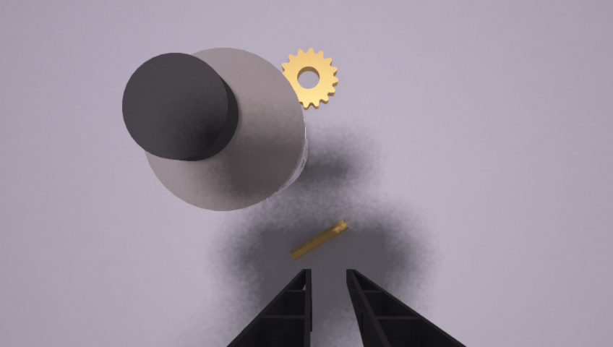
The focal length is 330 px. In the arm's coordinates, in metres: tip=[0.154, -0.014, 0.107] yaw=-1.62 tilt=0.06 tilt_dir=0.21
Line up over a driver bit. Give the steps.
Driver bit: pixel (319, 239)
Where the gripper would land: (322, 230)
Gap right in the image ≈ -0.003 m
Gap up in the image ≈ -0.005 m
Image right, in the arm's axes = (cos(yaw), sin(yaw)) = (cos(-1.62), sin(-1.62)) = (-0.049, -0.999)
Image up, in the arm's axes = (-sin(yaw), cos(yaw)) = (0.999, -0.049)
Move = gap right · image right + gap up · image up = -0.003 · (-0.049, -0.999) + (-0.005) · (0.999, -0.049) = (-0.005, 0.003) m
New position = tip + move = (0.154, -0.014) + (-0.005, 0.003) = (0.149, -0.011) m
Distance to move = √((-0.005)² + 0.003²) = 0.006 m
Lined up to begin with (within 0.02 m)? 0.006 < 0.02, so yes
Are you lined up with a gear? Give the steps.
Gear: pixel (316, 67)
Where the gripper would land: (322, 230)
Gap right in the image ≈ -0.005 m
Gap up in the image ≈ 0.121 m
Image right, in the arm's axes = (cos(yaw), sin(yaw)) = (cos(-1.62), sin(-1.62)) = (-0.049, -0.999)
Image up, in the arm's axes = (-sin(yaw), cos(yaw)) = (0.999, -0.049)
Move = gap right · image right + gap up · image up = -0.005 · (-0.049, -0.999) + 0.121 · (0.999, -0.049) = (0.121, -0.001) m
New position = tip + move = (0.154, -0.014) + (0.121, -0.001) = (0.275, -0.015) m
Distance to move = √(0.121² + (-0.001)²) = 0.121 m
Lined up (within 0.02 m)? 0.121 ≥ 0.02, so no
